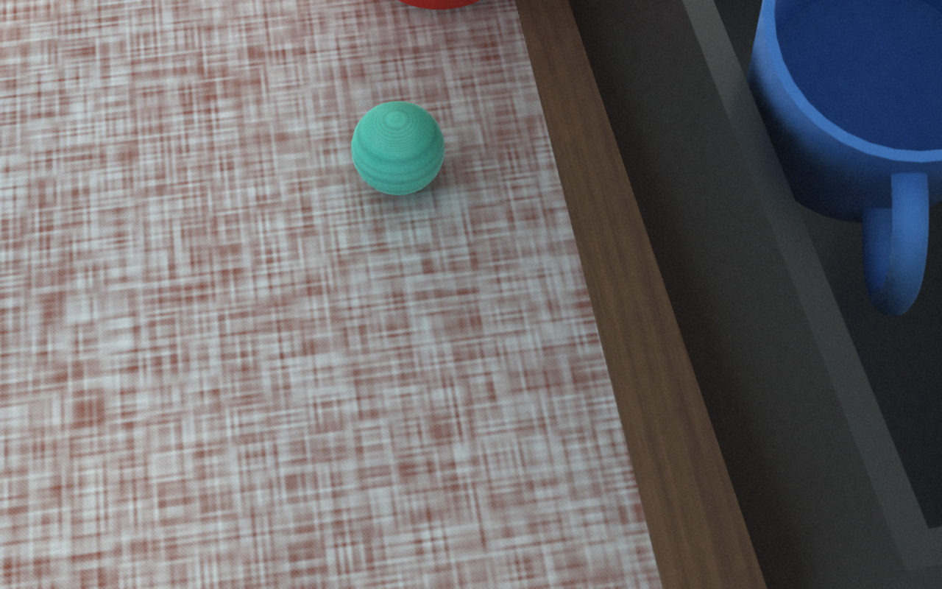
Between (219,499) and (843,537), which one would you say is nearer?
(843,537)

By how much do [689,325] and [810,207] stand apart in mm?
57

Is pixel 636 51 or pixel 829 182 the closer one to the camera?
pixel 829 182

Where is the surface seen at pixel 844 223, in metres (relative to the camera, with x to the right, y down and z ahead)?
(0.137, -0.026, 0.563)

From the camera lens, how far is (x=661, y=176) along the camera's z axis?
527 mm

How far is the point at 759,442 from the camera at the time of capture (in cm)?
46.9

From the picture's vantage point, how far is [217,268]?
1.833 feet

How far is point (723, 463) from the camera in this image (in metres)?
0.514

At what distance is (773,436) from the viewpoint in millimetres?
452

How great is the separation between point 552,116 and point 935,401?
18.0 cm

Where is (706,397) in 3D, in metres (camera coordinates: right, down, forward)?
(0.080, 0.035, 0.522)

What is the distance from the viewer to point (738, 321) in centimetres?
46.7

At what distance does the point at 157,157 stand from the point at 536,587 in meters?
0.224

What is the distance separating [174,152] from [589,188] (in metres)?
0.159

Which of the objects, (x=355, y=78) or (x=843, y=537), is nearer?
(x=843, y=537)

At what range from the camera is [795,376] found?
1.383 feet

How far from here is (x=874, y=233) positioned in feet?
1.607

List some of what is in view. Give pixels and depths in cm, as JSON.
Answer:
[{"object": "mug", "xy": [873, 101], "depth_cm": 52.0}]
